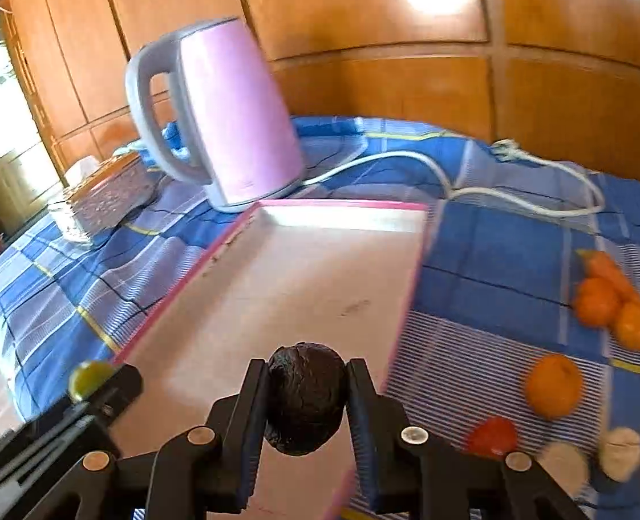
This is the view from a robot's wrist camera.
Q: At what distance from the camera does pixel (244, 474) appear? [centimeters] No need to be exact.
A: Somewhere near 7 centimeters.
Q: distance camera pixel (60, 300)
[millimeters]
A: Around 376 millimeters.
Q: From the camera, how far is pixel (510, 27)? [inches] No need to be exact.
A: Its depth is about 13 inches.
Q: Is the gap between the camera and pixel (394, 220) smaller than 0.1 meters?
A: no
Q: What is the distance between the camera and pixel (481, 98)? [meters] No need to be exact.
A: That's 0.41 meters.
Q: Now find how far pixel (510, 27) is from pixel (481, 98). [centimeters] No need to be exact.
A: Just about 12 centimeters.
